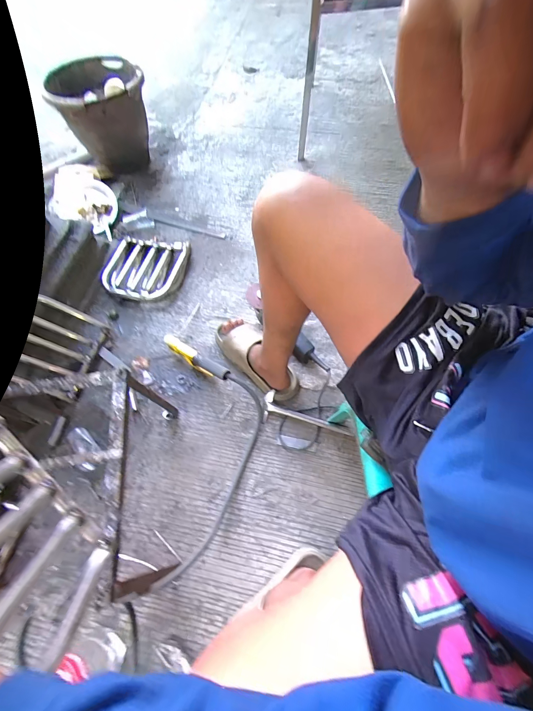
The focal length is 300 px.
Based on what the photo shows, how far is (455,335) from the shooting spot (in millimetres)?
372

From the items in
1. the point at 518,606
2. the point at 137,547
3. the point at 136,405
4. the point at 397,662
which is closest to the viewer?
the point at 518,606

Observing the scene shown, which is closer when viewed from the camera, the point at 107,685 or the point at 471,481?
the point at 107,685

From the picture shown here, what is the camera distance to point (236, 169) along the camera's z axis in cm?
128.2

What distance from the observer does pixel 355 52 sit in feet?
5.29

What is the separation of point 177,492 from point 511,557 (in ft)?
2.31

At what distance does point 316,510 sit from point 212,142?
1.54 meters

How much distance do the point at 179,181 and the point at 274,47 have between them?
1147mm

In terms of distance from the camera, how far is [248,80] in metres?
1.57

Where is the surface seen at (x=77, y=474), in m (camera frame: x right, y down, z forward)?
(-0.487, 0.306, 0.778)

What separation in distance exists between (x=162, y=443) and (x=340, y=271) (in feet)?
2.16

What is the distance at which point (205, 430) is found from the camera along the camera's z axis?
2.675 ft

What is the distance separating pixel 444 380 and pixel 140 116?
56.39 inches

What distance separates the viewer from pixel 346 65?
1581 millimetres

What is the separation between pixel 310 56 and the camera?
142.5cm

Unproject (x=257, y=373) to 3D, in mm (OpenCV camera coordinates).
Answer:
(-23, 48, 816)

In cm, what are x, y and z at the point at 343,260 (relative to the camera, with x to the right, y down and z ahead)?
(9.5, -11.7, 37.4)

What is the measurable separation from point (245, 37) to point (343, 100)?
3.055ft

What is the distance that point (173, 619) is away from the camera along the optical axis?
645 mm

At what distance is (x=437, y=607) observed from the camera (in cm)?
26.8

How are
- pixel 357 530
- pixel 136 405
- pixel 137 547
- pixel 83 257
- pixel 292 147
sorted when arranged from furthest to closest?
1. pixel 292 147
2. pixel 83 257
3. pixel 136 405
4. pixel 137 547
5. pixel 357 530

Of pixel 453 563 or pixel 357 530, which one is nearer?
pixel 453 563

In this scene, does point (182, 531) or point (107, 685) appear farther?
point (182, 531)
